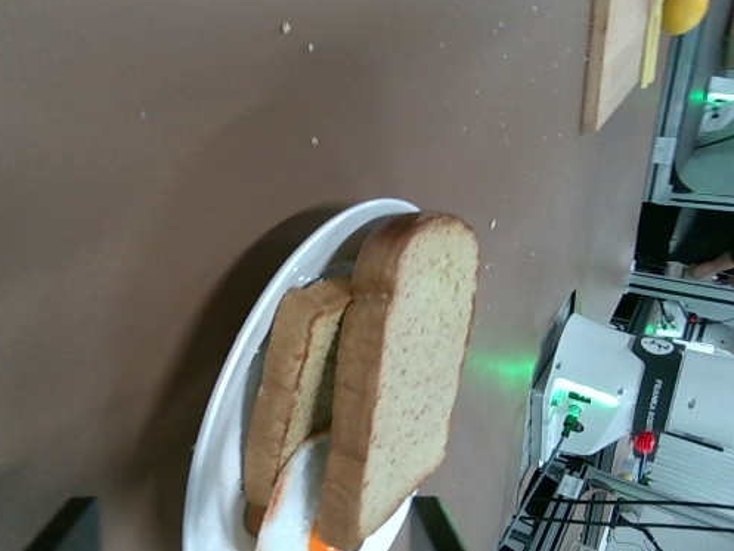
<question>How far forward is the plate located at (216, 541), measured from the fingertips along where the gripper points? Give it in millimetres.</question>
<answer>50 millimetres</answer>
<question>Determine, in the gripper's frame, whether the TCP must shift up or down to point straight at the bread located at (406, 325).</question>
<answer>up</answer>
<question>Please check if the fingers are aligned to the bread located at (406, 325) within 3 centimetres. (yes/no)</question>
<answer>no</answer>
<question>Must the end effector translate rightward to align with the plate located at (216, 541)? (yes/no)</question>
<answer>no</answer>
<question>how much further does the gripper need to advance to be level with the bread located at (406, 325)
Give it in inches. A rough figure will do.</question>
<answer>3 inches</answer>
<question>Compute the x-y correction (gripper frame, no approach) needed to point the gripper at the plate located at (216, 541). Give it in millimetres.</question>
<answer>left: 18 millimetres / down: 36 millimetres</answer>
